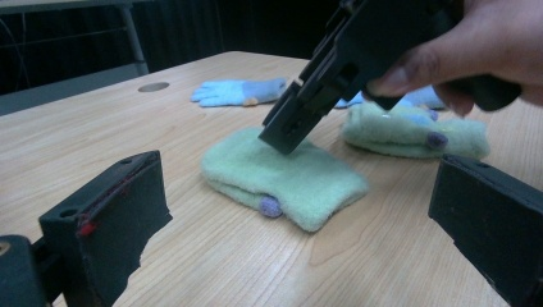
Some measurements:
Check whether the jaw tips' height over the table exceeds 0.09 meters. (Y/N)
N

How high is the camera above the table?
about 0.131 meters

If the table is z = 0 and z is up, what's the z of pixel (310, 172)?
about 0.020 meters

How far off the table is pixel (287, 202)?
about 0.015 meters

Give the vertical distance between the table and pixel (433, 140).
about 0.016 meters

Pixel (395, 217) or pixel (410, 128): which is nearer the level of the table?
pixel (395, 217)

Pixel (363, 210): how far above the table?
about 0.000 meters

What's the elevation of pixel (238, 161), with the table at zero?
about 0.022 meters

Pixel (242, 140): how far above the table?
about 0.027 meters

